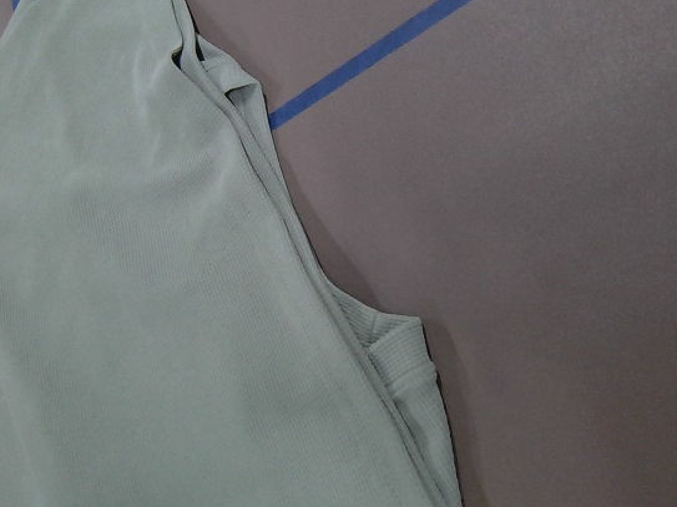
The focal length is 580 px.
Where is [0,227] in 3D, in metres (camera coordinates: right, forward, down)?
(-0.231, 0.399, -0.018)

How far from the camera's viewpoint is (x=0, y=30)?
1.494 ft

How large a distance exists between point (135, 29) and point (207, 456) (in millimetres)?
265

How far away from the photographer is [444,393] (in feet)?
0.786

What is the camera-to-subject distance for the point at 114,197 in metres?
0.347

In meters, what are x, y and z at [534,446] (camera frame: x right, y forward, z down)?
(0.074, 0.219, 0.073)

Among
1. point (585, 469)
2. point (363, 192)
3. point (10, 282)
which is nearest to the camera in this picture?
point (585, 469)

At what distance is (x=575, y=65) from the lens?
0.762ft

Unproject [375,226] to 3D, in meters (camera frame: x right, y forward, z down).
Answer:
(0.017, 0.266, -0.013)

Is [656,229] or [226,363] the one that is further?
[226,363]

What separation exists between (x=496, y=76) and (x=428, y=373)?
0.131 meters

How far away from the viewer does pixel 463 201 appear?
24.7 centimetres

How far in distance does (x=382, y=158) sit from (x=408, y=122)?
0.020 m

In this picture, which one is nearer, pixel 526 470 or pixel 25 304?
pixel 526 470

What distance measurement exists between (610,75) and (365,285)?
0.441 feet

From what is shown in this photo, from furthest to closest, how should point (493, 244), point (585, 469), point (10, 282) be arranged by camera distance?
point (10, 282) → point (493, 244) → point (585, 469)

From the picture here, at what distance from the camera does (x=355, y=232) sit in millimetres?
271

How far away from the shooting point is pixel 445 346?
0.242m

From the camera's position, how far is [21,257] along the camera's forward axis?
1.247 feet

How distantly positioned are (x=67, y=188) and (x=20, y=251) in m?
0.055

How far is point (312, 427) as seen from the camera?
26.3 centimetres

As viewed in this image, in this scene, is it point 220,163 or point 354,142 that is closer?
point 354,142

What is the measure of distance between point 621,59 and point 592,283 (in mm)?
90
